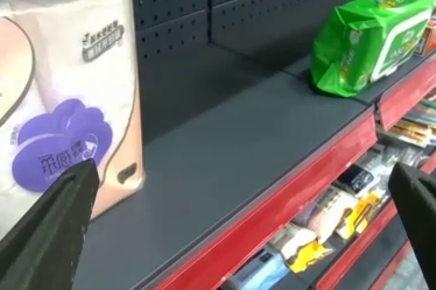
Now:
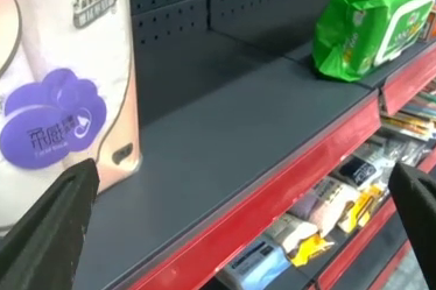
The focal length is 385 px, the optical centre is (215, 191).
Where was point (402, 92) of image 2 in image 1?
[398, 106]
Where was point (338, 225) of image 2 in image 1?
[336, 231]
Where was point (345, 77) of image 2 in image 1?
[342, 93]
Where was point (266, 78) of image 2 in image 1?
[265, 93]
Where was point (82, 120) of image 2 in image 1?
[89, 145]
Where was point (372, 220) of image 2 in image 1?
[370, 226]
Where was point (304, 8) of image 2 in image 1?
[303, 20]
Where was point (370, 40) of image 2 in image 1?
[366, 58]
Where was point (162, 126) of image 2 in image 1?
[165, 143]
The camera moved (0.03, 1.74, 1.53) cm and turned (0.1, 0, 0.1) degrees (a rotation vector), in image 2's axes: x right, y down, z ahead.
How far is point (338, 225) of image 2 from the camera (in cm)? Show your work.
In image 1: (336, 231)
Lens distortion: small
Corrected for the turn = (336, 231) rotated by (-0.1, 0, -0.1) degrees = (336, 231)
Parallax in y = 231 − 225 = 6 px, too small to triangulate
Depth by eye ≈ 86.5 cm
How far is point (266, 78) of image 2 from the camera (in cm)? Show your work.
In image 1: (265, 93)
Lens distortion: small
Corrected for the turn = (265, 93) rotated by (-0.1, 0, -0.1) degrees = (265, 94)
Parallax in y = 94 − 78 = 16 px
Pixels from centre = 94 − 191 = -97 px
Depth = (focal length × move down − pixels from centre × move ahead) / parallax = (385 × 1.74 − (-97) × 1.53) / 16 = (669.9 − (-148.41)) / 16 = 818.31 / 16 = 51.1 cm
